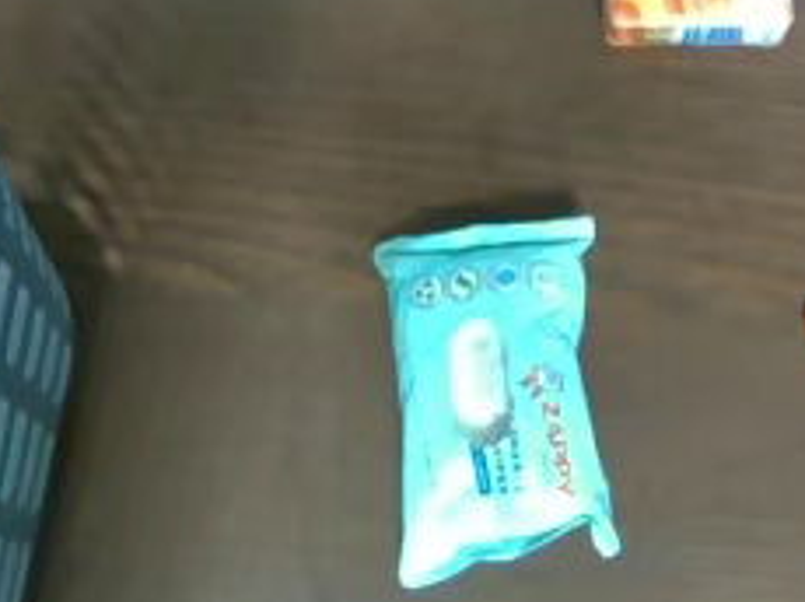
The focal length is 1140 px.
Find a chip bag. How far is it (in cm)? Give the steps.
Location: (505, 488)
Edge pixels: (482, 225), (509, 556)
Size in the image = √((509 - 482)² + (556 - 225)²) = 332 px
Real size ≈ 12.0 cm
Depth = focal length · real size / size in the image = 1140 · 12.0 / 332 = 41.2 cm
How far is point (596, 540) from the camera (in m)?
0.386
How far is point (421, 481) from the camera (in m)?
0.402
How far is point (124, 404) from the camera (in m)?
0.445
